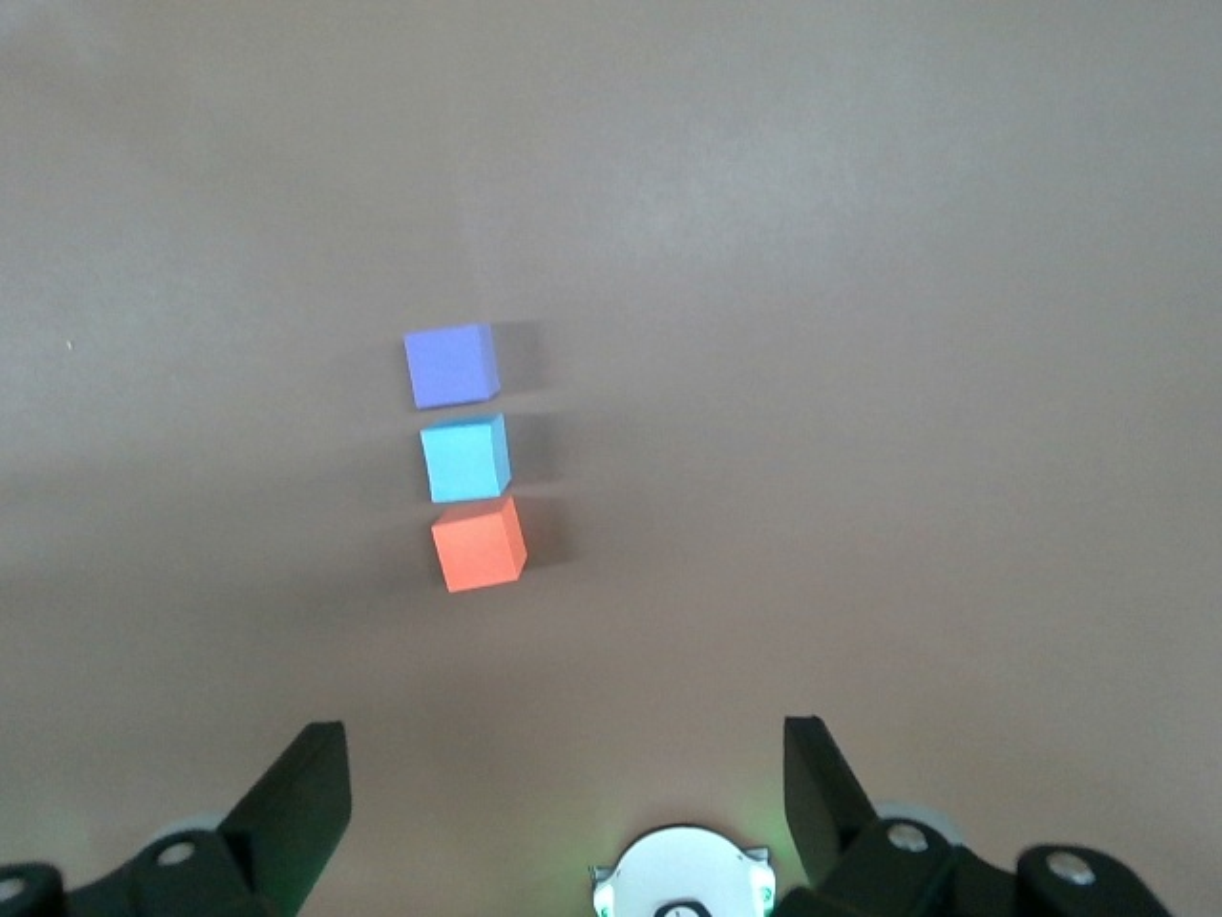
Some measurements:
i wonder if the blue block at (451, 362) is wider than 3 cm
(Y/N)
Y
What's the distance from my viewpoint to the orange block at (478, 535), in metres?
Along the camera's viewing axis, the orange block at (478, 535) is 0.626 m out.
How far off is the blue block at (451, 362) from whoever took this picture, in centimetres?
From the viewpoint of this photo, the blue block at (451, 362) is 59.3 cm away.
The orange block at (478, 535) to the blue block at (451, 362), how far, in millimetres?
The direct distance between the orange block at (478, 535) and the blue block at (451, 362) works out to 147 mm.
